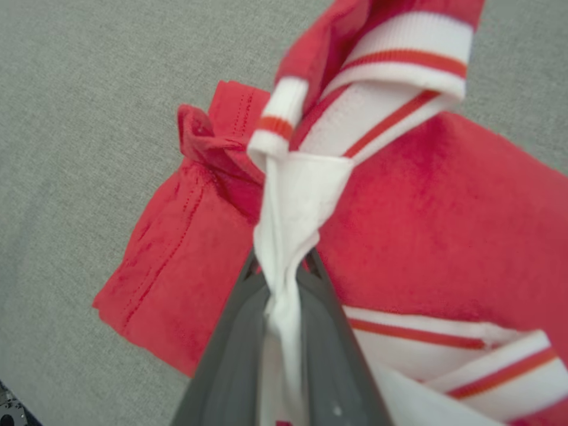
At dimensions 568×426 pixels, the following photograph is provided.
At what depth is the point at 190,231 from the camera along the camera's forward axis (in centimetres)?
14.6

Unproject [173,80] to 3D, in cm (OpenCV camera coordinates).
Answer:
(-7.1, -8.5, 18.2)

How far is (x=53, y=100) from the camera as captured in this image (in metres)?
0.19

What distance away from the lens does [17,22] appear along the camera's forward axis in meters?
0.22

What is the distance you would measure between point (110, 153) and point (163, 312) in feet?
0.35

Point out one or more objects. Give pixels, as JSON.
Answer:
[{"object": "twisted strand", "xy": [294, 207]}, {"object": "red cloth", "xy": [454, 236]}]

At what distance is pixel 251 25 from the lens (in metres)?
0.18

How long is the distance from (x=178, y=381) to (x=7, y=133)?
211 millimetres

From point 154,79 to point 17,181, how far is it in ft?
0.39

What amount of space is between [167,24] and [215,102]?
85mm

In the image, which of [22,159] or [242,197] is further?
[22,159]

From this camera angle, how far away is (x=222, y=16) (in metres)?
0.19

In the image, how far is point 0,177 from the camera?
189mm

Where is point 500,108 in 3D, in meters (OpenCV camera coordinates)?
(0.114, -0.055, 0.157)

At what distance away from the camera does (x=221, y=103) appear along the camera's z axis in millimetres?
162

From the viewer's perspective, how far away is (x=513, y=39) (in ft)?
0.55

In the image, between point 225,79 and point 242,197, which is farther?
point 225,79

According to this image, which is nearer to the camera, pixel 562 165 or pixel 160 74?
pixel 562 165
